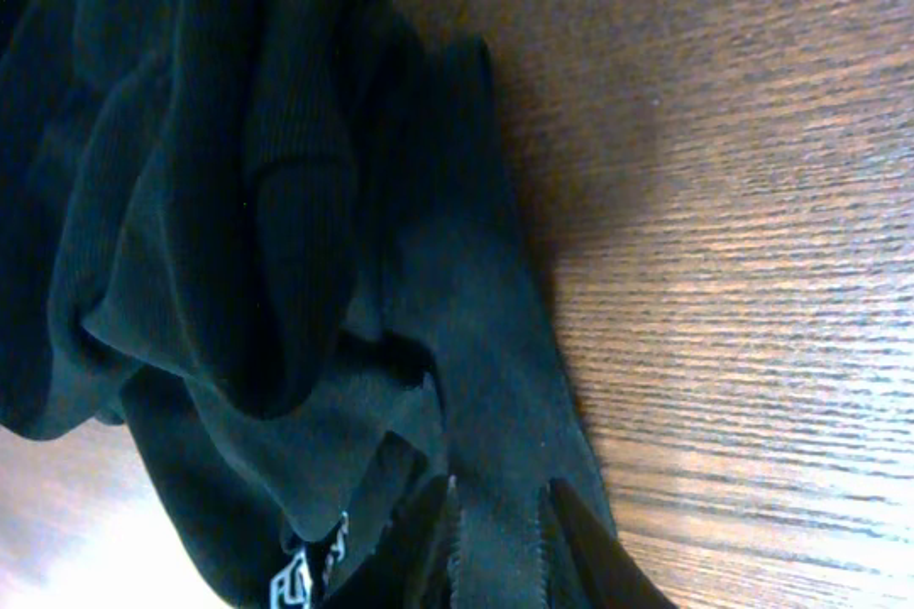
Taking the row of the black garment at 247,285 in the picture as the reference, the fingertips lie below it.
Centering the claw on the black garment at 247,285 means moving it 1.4 inches left and 1.6 inches up.
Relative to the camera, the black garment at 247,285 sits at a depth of 3.2 inches.
